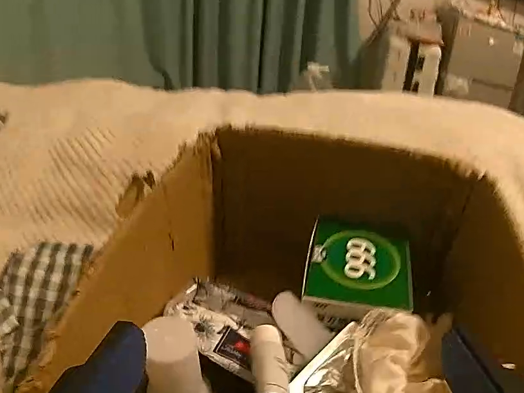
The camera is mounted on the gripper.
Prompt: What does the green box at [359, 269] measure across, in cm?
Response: about 7.6cm

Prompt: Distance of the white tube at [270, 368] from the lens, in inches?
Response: about 8.2in

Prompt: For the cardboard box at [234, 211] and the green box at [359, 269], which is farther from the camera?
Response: the cardboard box

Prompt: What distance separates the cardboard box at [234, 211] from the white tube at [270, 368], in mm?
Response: about 156mm

